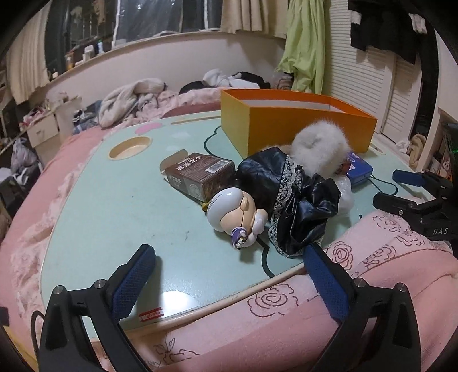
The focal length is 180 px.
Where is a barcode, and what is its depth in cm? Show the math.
Location: (219, 166)
Opposite edges: (208, 172), (227, 160)
Apparent size = sqrt((227 - 208)^2 + (172 - 160)^2) = 22 px
True size: about 1.9 cm
Distance from the camera = focal length * true size / apparent size = 180 * 1.9 / 22 = 15.5 cm
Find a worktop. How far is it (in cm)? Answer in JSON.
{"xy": [114, 206], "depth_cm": 15.1}
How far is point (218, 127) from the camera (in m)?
0.286
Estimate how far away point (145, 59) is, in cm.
93.5
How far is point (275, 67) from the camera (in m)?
1.191
